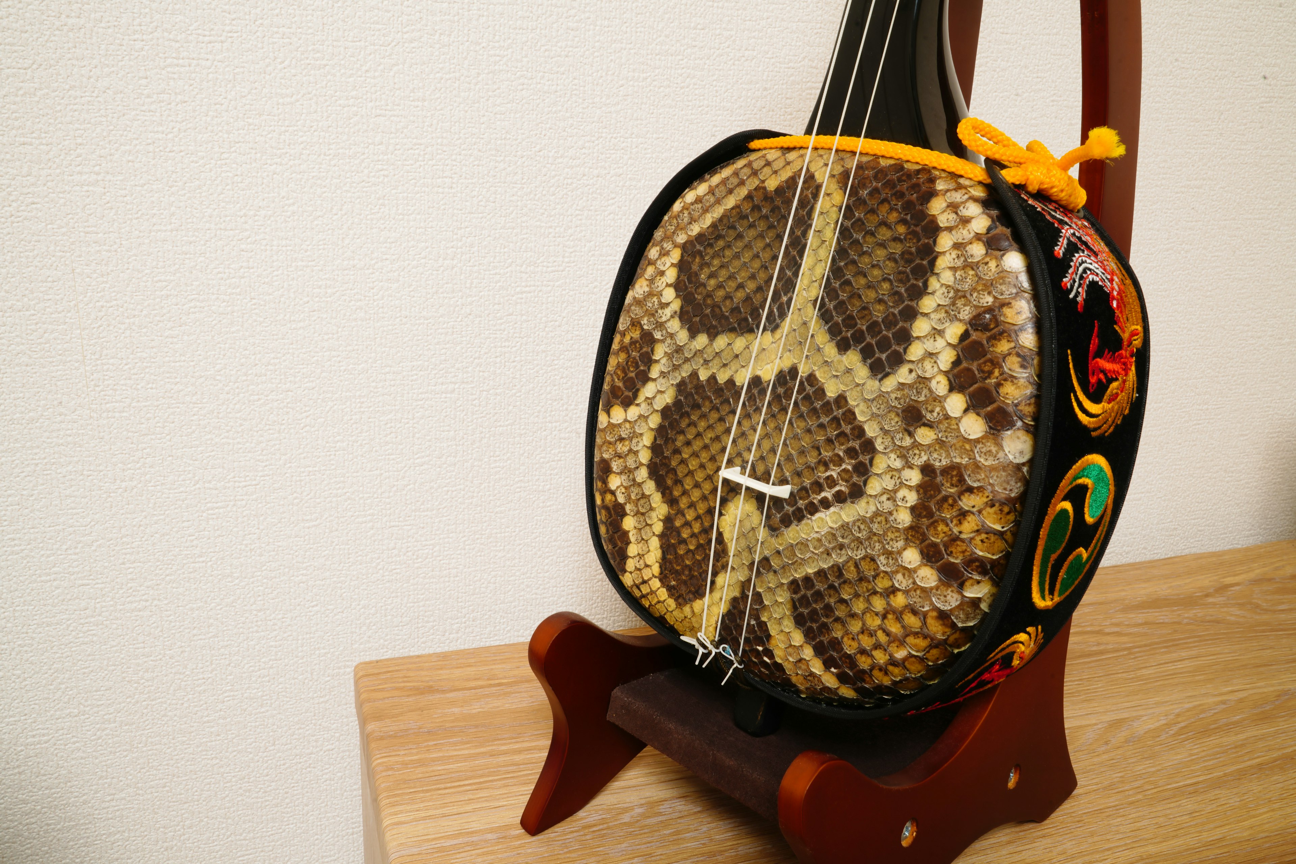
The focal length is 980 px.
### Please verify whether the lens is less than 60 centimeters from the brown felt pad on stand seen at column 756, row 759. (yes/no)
yes

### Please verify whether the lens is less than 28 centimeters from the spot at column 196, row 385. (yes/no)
no

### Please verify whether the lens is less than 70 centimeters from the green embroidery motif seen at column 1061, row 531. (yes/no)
yes

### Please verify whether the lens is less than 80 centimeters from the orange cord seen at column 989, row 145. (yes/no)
yes

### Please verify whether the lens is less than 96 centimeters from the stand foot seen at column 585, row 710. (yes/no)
yes

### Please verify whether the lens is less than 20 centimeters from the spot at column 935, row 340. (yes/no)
no

